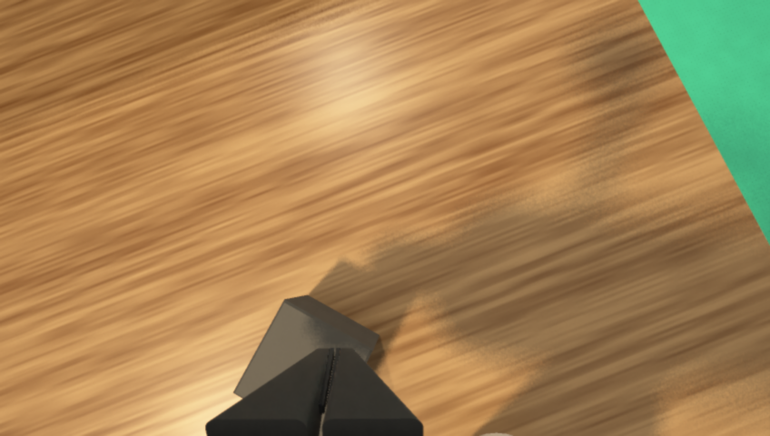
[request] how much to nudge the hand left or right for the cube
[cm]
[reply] 2.0 centimetres to the left or so.
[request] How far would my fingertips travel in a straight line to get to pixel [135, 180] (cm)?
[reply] Something like 18.4 centimetres.
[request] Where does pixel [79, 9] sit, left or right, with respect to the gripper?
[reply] Left, judging by the image.
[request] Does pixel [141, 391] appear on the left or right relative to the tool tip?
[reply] Easy: left.
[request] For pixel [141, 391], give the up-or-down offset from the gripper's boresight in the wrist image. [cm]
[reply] Just 7.5 centimetres down.
